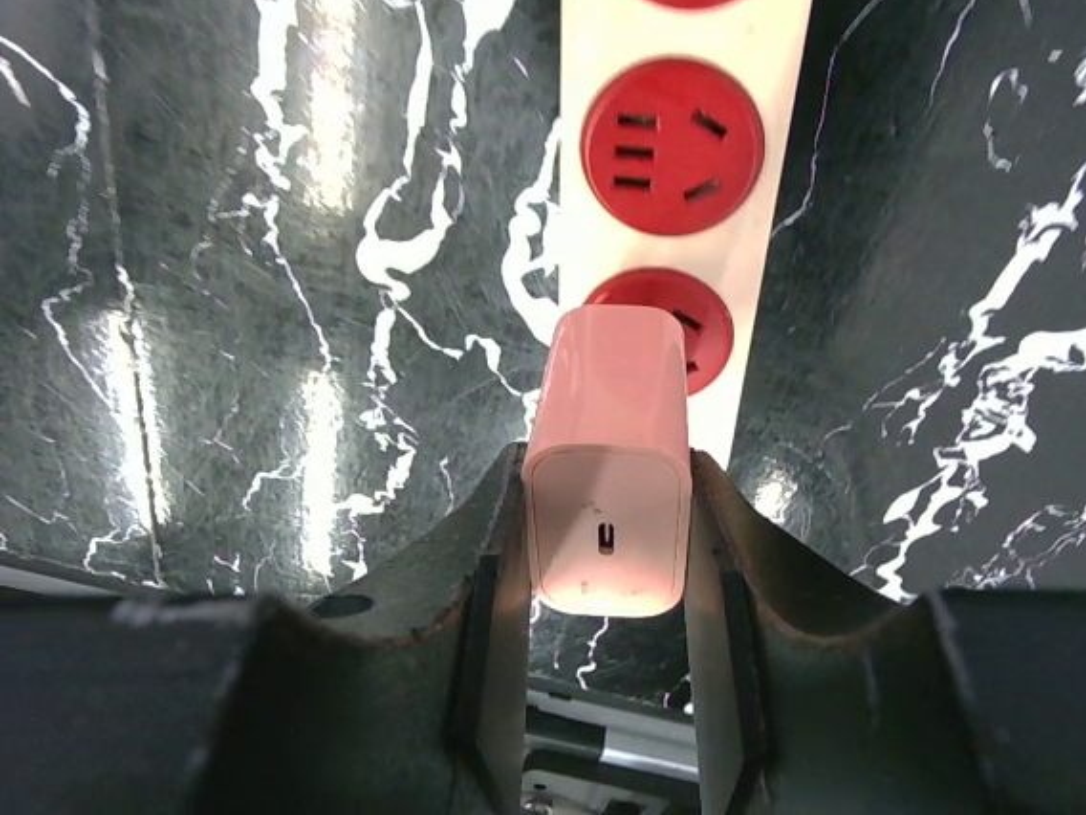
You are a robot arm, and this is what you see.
Prompt: Depth to the pink plug, please. Use cm.
Response: approx. 11.6 cm

Prompt: For the log: distance between the pink plug located at (605,469) and the socket strip located at (614,29)? Use cm.
Response: approx. 8.2 cm

Prompt: What gripper opening do I need for the pink plug? Use cm.
Response: approx. 2.5 cm

